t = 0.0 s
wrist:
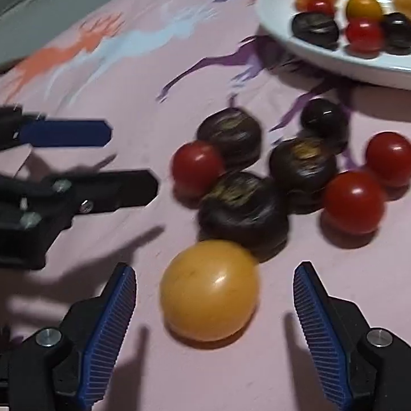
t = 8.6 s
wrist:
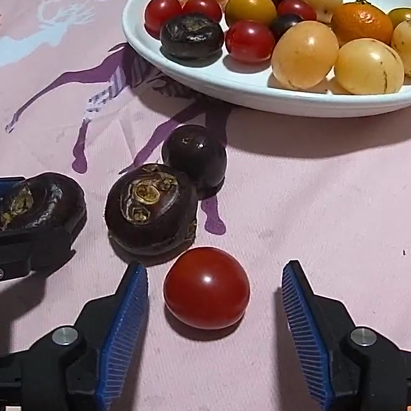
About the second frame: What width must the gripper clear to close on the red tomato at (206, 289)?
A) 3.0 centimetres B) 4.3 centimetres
A
